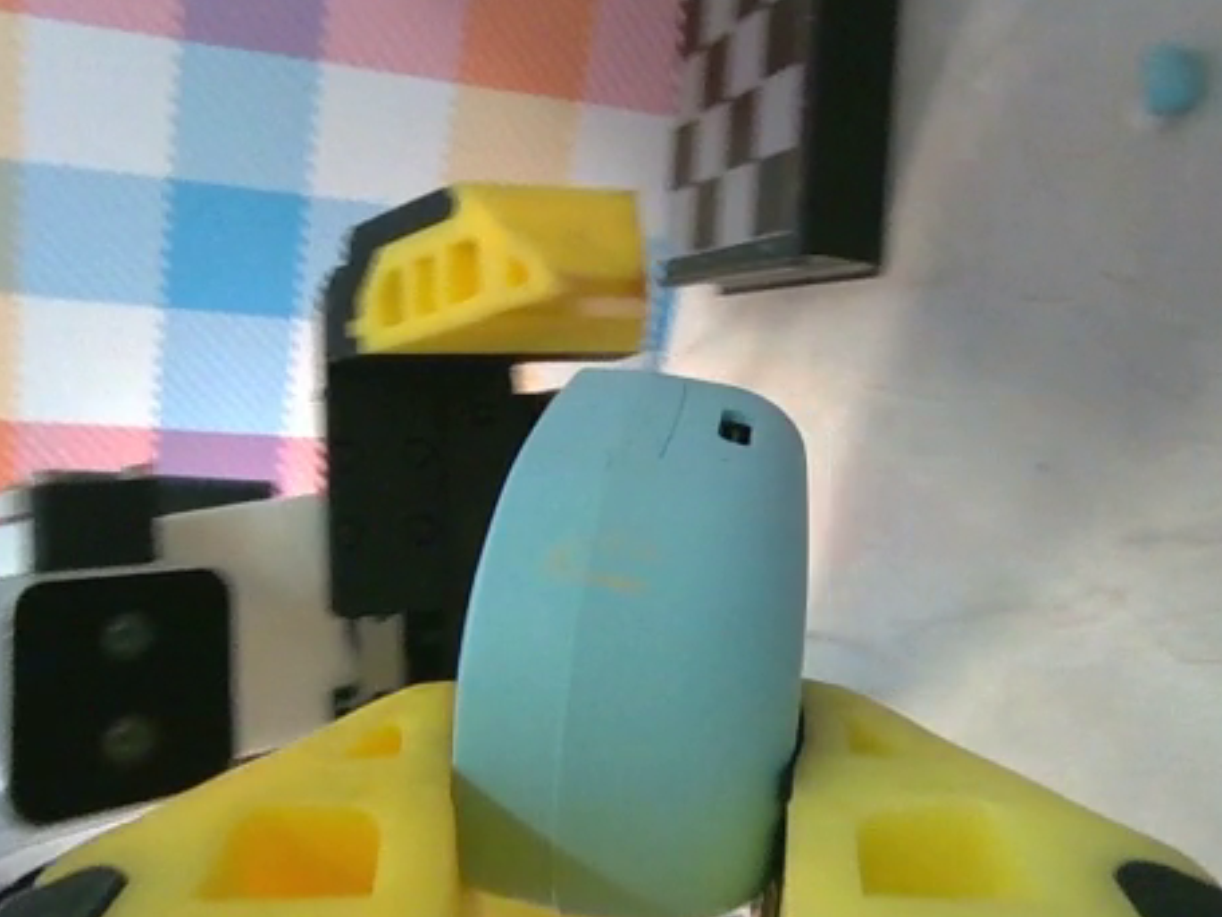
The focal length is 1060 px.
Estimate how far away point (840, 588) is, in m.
0.500
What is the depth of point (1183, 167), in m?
0.328
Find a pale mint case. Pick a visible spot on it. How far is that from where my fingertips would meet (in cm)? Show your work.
Where the fingertips would meet: pixel (617, 752), depth ≈ 9.3 cm
Pale mint case: pixel (633, 626), depth ≈ 7.6 cm
Forward = object depth − fingertip depth = 7.6 − 9.3 = -1.7 cm
Right of the fingertips ≈ 0.1 cm
Down from the fingertips ≈ -1.6 cm
Straight-line distance = √(forward² + right² + down²) = √((-1.7)² + 0.1² + (-1.6)²) = 2.3 cm
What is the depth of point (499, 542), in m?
0.081
